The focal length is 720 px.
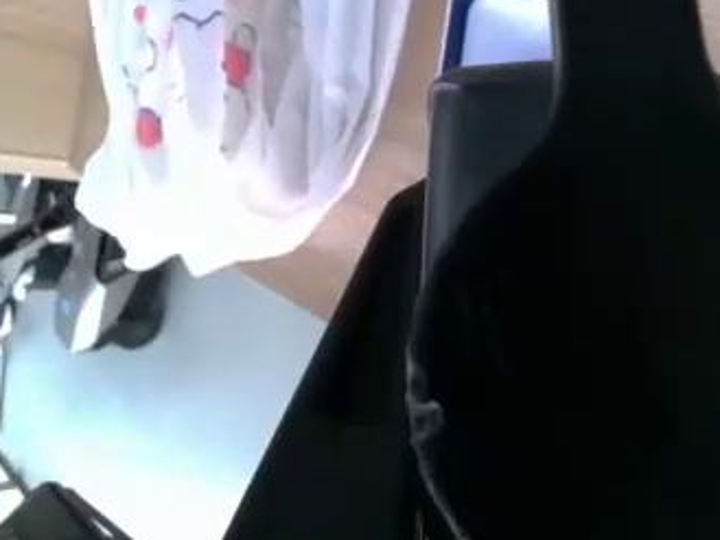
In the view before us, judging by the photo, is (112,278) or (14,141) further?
(112,278)

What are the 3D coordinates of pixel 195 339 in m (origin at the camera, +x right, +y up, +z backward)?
(-0.428, -0.187, -2.046)

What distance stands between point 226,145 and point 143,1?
11.7 cm

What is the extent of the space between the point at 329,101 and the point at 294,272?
125 mm

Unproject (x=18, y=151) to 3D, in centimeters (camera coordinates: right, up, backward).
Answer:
(-35.2, 12.6, -82.0)

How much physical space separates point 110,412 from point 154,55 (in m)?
2.067

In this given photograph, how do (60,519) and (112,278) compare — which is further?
(112,278)

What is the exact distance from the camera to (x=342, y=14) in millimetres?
501

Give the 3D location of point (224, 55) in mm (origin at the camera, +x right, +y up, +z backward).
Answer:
(-101, 165, -568)

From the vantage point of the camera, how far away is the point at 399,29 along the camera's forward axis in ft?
1.467

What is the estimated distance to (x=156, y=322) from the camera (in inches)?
85.00

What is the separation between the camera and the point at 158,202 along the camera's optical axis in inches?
18.16

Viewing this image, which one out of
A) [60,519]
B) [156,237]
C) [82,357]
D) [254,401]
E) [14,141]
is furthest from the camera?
[82,357]

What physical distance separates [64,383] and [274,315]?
1202 mm

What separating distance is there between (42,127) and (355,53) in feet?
1.556

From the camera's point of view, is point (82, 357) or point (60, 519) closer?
point (60, 519)

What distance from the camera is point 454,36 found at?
348mm

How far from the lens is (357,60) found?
18.83 inches

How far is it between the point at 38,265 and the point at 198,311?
0.512 m

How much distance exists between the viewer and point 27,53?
2.581 ft

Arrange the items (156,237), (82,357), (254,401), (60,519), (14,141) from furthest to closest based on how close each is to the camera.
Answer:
(82,357) → (254,401) → (14,141) → (60,519) → (156,237)

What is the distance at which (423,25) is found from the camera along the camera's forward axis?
0.448 metres

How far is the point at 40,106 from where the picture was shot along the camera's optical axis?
0.814 meters
